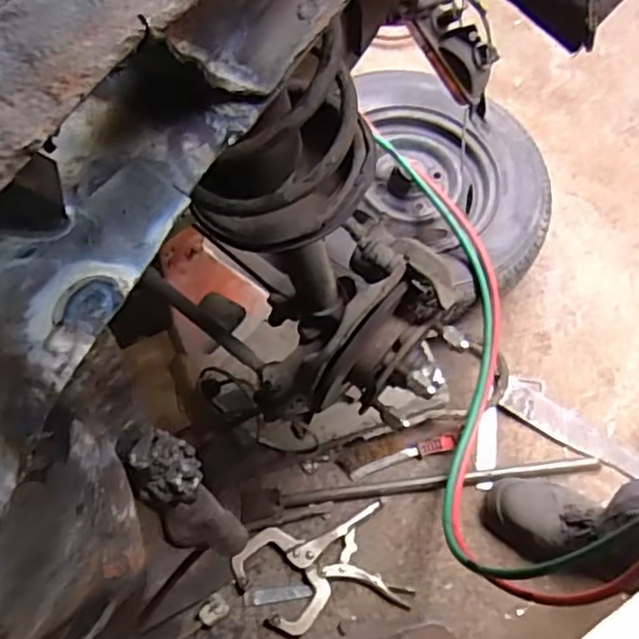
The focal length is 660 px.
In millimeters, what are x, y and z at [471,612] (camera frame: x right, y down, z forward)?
(247, 476, 1079)

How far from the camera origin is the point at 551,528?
3.559ft

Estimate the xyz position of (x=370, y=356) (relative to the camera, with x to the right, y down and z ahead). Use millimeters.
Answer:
(56, 40, 731)

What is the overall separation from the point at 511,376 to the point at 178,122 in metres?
1.14

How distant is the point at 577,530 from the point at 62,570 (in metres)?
0.97

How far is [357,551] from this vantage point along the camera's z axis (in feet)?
3.59

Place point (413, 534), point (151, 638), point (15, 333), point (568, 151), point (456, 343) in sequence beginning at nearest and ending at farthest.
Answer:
1. point (15, 333)
2. point (456, 343)
3. point (151, 638)
4. point (413, 534)
5. point (568, 151)

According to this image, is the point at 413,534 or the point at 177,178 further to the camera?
the point at 413,534

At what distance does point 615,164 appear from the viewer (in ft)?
5.08

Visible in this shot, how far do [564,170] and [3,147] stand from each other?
154.6 cm

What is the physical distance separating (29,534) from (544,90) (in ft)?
5.57

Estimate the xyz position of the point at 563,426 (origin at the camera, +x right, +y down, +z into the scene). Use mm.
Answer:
(448, 197, 1222)

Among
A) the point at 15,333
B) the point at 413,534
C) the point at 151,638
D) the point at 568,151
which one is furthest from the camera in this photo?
the point at 568,151

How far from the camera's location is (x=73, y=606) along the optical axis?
0.26m

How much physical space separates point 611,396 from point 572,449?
14.6 cm

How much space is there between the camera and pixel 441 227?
1255 mm

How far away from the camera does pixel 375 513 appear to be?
1130 millimetres

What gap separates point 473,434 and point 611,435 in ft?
0.89

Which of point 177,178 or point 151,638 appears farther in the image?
point 151,638

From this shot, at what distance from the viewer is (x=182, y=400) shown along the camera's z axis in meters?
1.07

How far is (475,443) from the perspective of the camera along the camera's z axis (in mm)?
1176

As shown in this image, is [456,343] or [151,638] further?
[151,638]

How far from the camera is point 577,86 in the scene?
5.411 ft
